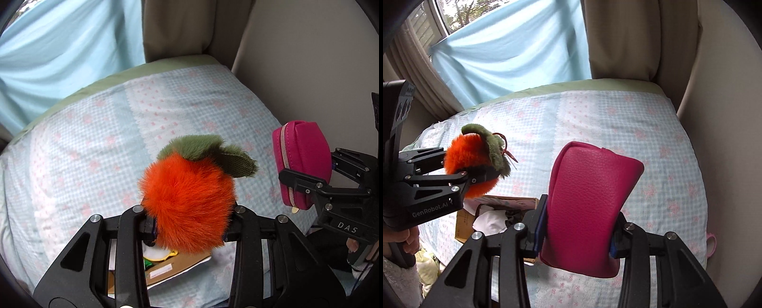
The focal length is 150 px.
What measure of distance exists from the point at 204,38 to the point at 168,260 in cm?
97.0

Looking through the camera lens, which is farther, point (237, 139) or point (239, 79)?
point (239, 79)

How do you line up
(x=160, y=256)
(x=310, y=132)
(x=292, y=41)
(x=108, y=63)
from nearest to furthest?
1. (x=310, y=132)
2. (x=160, y=256)
3. (x=292, y=41)
4. (x=108, y=63)

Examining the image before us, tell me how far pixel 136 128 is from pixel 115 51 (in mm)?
625

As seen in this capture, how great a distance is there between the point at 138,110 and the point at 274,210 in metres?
0.611

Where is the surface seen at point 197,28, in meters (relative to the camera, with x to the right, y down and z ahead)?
(0.038, -0.594, 0.567)

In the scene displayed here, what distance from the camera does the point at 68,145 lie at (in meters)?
0.433

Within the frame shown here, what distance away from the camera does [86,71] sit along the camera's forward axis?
2.192ft

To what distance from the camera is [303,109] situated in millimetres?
545

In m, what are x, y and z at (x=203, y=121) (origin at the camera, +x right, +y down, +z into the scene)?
(0.050, -0.085, 0.533)

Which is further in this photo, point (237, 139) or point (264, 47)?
point (264, 47)

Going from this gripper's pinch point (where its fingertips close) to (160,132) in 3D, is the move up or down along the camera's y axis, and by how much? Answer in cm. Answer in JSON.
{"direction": "up", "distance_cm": 7.8}

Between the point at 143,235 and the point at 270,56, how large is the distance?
863 millimetres

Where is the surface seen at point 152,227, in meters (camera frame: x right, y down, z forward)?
(-0.019, 0.041, 0.063)

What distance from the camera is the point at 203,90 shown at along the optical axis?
59.9cm

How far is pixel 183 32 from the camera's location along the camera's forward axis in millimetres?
579

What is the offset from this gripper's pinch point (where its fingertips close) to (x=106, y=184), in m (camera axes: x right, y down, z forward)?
(-0.265, 0.092, 0.271)

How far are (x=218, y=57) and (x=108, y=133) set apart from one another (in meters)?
0.775

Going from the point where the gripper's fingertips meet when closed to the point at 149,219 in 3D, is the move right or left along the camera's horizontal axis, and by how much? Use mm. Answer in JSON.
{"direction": "left", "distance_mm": 21}

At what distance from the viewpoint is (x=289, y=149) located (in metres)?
0.120

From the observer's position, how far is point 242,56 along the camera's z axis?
2.468 feet

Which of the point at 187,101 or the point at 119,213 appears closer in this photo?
the point at 119,213

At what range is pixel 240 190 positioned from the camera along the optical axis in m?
0.437

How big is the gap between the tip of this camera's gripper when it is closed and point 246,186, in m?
0.378

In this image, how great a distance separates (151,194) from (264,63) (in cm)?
86.4

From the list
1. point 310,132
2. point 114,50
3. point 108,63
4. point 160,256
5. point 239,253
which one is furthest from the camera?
point 108,63

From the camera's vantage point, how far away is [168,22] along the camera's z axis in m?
0.506
